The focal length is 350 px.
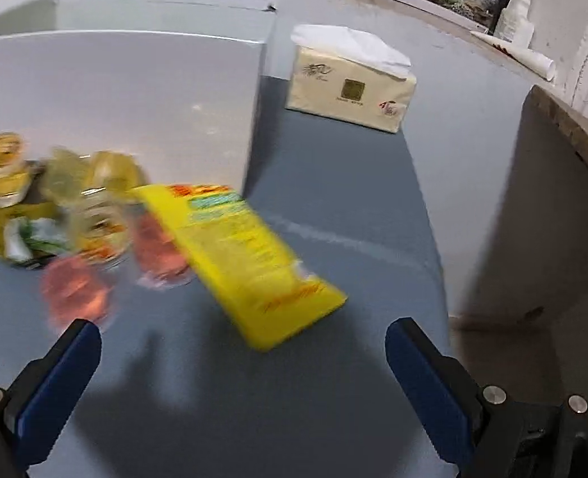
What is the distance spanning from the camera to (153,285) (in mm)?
187

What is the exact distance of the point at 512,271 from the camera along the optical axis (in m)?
0.78

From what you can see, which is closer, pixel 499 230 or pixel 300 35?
pixel 300 35

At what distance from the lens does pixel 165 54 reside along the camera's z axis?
163 mm

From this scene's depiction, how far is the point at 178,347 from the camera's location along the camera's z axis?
16.7cm

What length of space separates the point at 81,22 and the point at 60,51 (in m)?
0.23

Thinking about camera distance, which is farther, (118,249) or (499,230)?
(499,230)

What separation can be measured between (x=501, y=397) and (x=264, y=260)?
0.14 meters

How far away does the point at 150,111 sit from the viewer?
0.19 m

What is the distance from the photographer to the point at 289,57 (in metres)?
0.46

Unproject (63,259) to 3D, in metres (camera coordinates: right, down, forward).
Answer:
(-0.119, 0.012, 0.151)

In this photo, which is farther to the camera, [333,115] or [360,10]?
[360,10]

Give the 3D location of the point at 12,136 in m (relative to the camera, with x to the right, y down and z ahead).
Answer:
(-0.181, -0.066, 0.162)

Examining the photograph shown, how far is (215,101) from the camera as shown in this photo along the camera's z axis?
187mm

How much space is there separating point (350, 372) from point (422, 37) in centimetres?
47.2

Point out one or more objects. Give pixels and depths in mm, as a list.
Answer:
- flat yellow snack bag [241, 254]: 175 mm

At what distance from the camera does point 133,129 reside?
20.1 centimetres

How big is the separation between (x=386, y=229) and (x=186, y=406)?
7.60 inches
